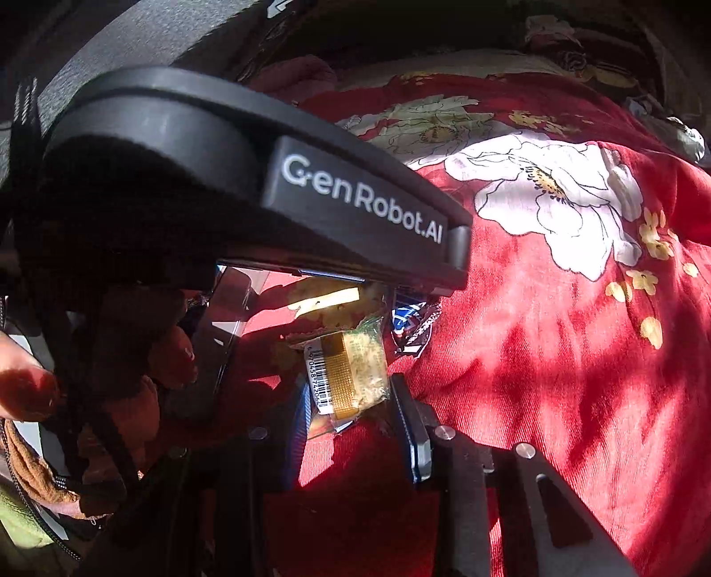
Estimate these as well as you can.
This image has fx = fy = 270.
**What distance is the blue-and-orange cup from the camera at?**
I can't find the blue-and-orange cup in this picture.

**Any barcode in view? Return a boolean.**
true

